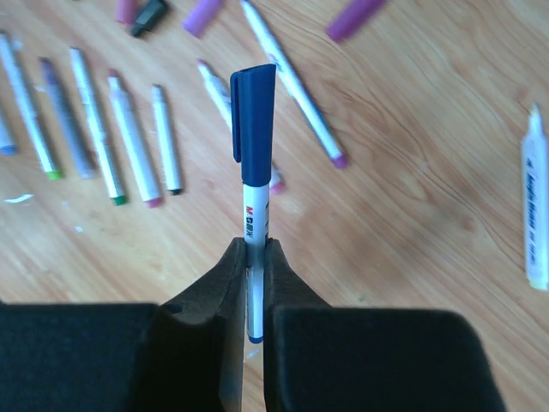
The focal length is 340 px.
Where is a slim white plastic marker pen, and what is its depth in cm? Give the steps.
Position in the image: (534, 143)
Edge pixels: (533, 106), (539, 288)
Apparent size = sqrt((539 - 533)**2 + (288 - 106)**2) = 182 px
Physical size ~ 11.0 cm
Depth = focal length * physical size / apparent size = 340 * 11.0 / 182 = 20.5 cm
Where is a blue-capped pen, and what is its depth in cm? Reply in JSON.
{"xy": [252, 85], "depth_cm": 10.1}
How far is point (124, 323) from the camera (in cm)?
3.3
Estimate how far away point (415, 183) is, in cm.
22.1
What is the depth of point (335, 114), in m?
0.227
